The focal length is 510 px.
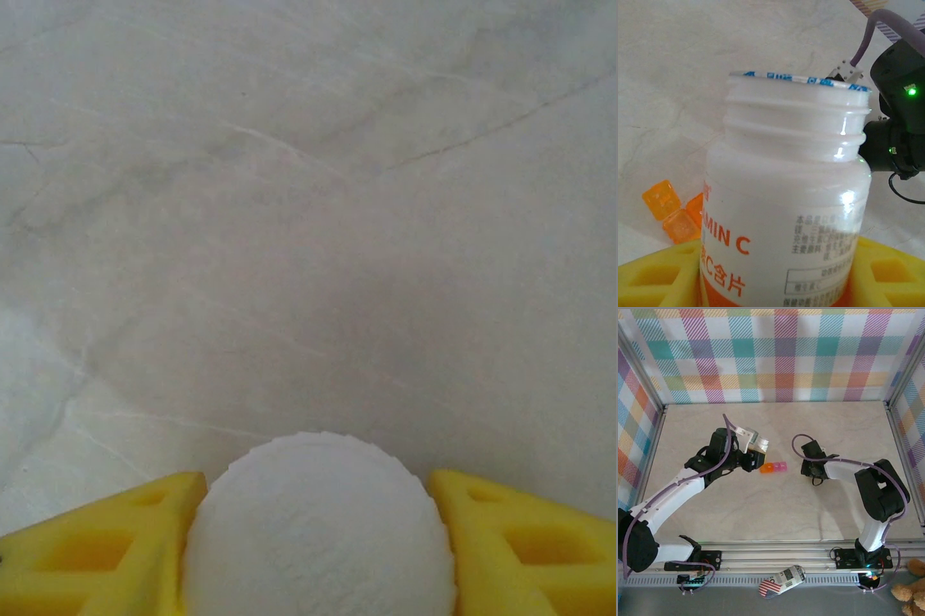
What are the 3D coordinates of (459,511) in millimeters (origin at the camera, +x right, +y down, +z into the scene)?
(23, 31, 77)

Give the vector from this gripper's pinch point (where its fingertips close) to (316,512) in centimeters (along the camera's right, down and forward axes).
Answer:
(0.0, -0.5, -1.7)

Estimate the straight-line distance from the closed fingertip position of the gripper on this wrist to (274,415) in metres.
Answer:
0.02

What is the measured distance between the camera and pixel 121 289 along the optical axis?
105 mm

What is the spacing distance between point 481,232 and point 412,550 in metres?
0.06

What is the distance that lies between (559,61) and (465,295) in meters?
0.05

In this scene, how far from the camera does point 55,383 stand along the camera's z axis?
0.11 metres

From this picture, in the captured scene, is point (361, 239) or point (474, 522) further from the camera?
point (361, 239)

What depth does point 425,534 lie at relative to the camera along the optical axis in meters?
0.08

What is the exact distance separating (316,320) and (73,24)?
83 mm

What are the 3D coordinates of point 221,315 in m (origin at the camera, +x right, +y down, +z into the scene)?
(-0.017, 0.001, 0.102)

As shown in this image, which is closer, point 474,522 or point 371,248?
point 474,522

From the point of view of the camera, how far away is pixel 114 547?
0.228 ft

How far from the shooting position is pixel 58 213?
0.11 metres

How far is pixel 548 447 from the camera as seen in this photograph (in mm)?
93

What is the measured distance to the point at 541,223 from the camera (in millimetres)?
94

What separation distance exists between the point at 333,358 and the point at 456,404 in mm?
25

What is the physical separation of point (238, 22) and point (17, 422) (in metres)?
0.10

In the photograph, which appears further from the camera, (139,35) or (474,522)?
(139,35)

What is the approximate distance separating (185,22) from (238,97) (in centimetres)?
2.0

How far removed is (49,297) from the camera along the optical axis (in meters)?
0.11

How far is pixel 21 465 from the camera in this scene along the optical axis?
0.350 ft

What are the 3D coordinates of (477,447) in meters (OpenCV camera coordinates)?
(0.032, 0.026, 0.094)

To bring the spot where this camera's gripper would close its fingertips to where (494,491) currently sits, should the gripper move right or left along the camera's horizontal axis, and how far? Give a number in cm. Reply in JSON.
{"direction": "right", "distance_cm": 2.9}
